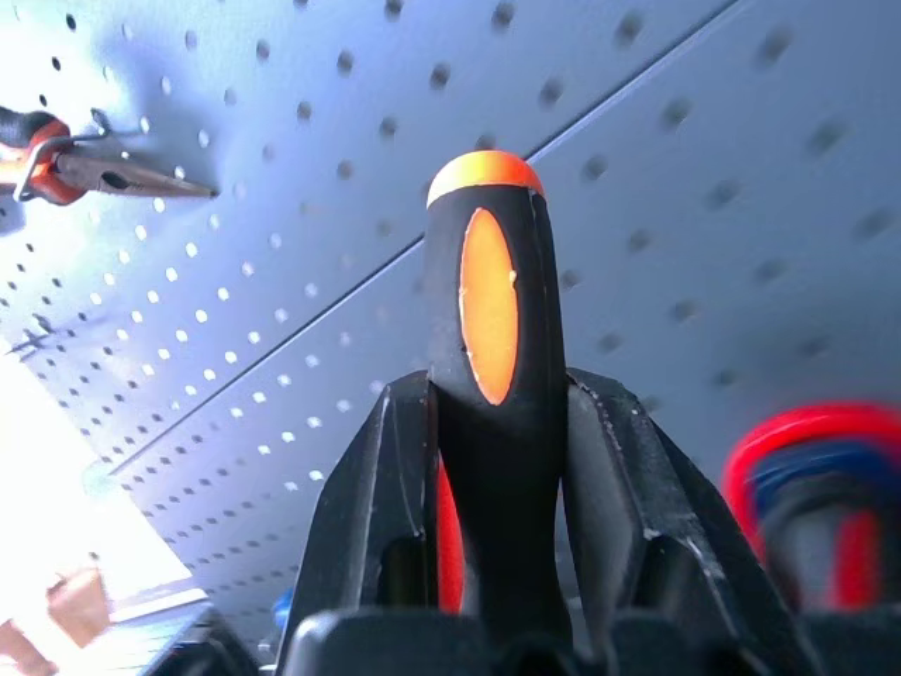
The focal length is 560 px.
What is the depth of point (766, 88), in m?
0.129
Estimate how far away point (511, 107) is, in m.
0.160
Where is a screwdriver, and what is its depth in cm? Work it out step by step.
Location: (489, 366)
Opposite edges: (438, 402), (566, 394)
Size in pixels = √((566 − 438)² + (402 − 394)²) = 128 px
Real size ≈ 2.0 cm
Distance from the camera = focal length × real size ÷ size in pixels = 560 × 2.0 ÷ 128 = 8.8 cm
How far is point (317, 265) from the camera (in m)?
0.223
